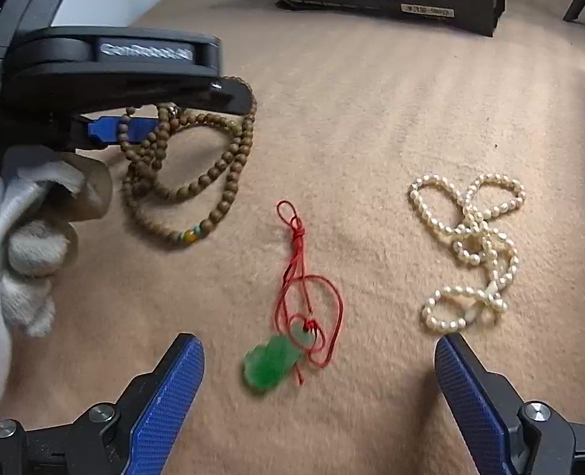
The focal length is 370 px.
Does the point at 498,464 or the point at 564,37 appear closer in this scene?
the point at 498,464

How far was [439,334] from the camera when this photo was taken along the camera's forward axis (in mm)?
123

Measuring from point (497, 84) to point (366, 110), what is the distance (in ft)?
0.303

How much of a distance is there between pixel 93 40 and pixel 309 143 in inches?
4.95

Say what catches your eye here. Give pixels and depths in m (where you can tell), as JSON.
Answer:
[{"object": "green pendant", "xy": [270, 360], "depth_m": 0.132}, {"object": "pearl strand", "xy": [474, 249]}, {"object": "red cord", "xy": [298, 243]}]

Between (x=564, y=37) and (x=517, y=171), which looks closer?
(x=517, y=171)

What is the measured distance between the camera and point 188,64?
12.5 cm

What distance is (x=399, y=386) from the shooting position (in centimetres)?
11.7

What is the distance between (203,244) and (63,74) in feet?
0.341

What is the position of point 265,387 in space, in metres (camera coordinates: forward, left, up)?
(0.128, 0.011, -0.055)

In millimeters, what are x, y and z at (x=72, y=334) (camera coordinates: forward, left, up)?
(165, 117, -50)

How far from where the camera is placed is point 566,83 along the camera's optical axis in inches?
7.33

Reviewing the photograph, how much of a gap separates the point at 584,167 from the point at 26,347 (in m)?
0.327

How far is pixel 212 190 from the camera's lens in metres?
0.194

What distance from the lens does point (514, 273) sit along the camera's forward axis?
0.412 ft

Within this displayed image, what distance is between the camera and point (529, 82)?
0.192m

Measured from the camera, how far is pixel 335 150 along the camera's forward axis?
189 millimetres

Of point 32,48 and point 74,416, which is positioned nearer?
point 32,48
